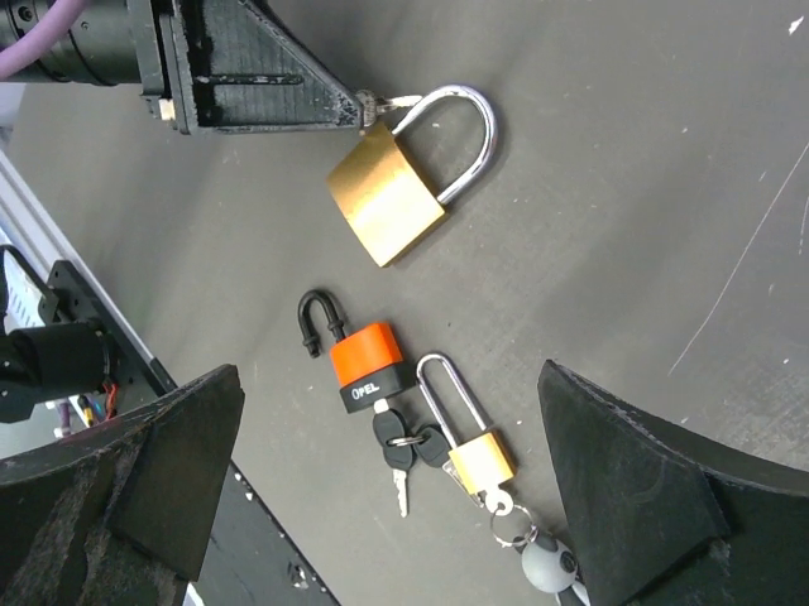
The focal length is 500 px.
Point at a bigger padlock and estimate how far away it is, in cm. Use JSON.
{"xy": [386, 202], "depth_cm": 27.5}
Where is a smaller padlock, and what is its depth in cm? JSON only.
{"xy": [482, 461], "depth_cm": 26.5}
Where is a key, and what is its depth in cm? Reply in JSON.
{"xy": [434, 451], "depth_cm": 28.9}
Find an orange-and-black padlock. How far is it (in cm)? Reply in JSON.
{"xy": [372, 369], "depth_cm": 28.2}
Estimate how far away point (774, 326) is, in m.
0.209
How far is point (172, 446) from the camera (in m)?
0.102
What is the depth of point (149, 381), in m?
0.407
